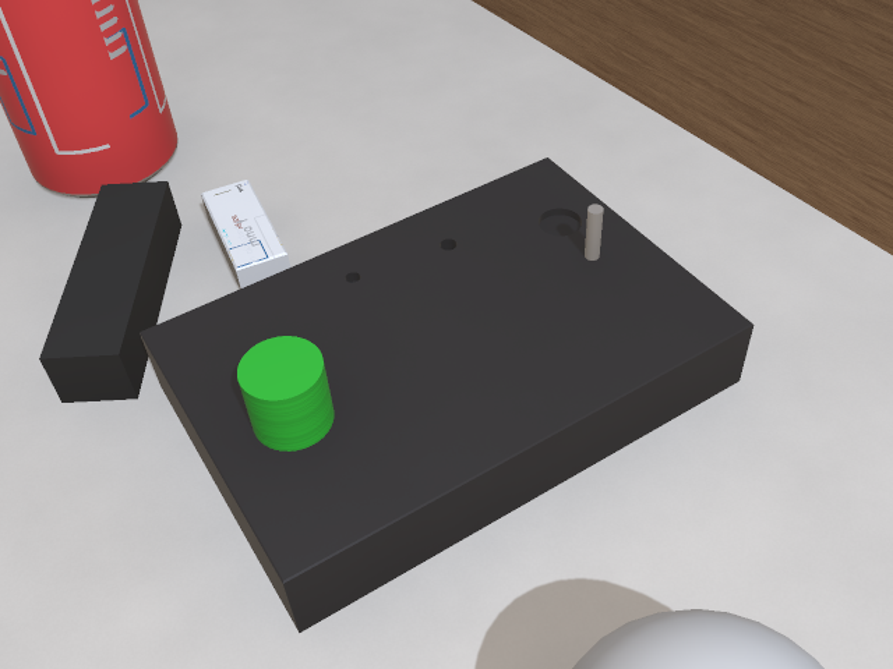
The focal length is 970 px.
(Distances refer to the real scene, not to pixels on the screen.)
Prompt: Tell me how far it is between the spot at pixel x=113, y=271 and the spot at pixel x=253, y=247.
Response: 5.2 cm

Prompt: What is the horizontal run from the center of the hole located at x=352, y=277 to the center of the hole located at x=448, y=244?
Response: 3.7 cm

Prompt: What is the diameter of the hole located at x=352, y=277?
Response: 0.5 cm

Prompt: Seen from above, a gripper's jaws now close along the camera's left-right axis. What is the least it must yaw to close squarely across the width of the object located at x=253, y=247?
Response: 22 deg

